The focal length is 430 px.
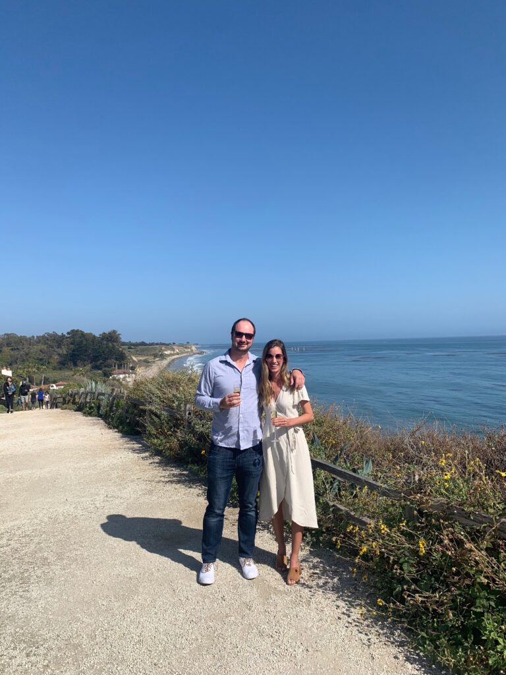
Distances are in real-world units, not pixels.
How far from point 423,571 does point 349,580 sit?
0.74m

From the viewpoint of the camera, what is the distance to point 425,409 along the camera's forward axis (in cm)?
2338

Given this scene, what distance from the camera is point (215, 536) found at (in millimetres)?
3566

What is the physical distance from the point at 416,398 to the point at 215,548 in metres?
26.6

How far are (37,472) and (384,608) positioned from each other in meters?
6.02

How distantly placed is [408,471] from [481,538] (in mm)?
1042

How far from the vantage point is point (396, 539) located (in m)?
3.26

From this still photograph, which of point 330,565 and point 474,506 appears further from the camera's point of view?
point 330,565

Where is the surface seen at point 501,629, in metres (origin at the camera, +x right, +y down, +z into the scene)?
(1.50, 1.76, 2.58)

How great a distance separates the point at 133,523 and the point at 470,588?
345 cm

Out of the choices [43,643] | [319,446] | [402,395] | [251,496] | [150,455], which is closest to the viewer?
[43,643]

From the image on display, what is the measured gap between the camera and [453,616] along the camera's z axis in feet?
9.23

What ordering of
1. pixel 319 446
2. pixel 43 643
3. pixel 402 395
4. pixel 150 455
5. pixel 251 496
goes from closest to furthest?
pixel 43 643 < pixel 251 496 < pixel 319 446 < pixel 150 455 < pixel 402 395

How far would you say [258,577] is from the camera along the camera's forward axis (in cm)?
362

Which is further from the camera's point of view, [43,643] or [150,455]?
[150,455]

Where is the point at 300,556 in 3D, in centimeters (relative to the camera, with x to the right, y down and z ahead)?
(44, 205, 400)

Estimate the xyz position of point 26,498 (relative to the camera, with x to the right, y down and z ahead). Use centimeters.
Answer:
(-305, 217, 578)

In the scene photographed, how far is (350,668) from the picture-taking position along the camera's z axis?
2.60 metres

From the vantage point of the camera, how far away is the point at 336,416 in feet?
27.0

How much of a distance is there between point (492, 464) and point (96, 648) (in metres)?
6.43

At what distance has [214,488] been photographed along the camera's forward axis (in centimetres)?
354

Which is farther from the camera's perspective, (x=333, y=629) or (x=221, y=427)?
(x=221, y=427)

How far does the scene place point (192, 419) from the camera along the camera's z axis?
7.13m
